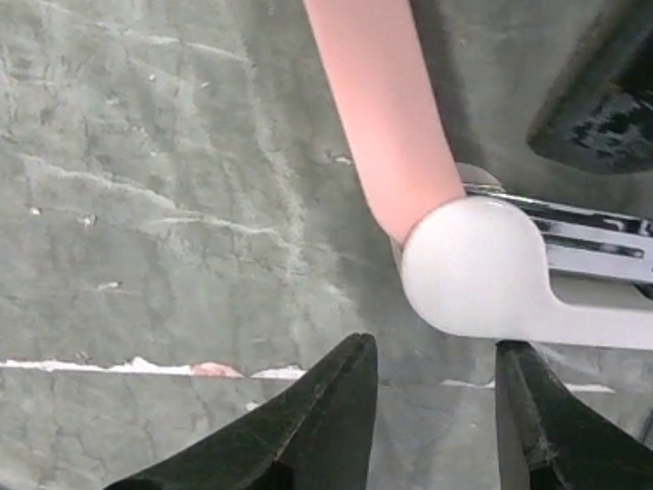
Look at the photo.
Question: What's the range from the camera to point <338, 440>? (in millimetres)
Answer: 108

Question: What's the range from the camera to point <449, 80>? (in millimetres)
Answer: 144

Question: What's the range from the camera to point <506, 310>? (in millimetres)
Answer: 129

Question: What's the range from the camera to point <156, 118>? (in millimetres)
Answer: 147

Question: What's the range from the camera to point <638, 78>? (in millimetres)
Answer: 75

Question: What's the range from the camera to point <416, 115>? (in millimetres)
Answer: 121

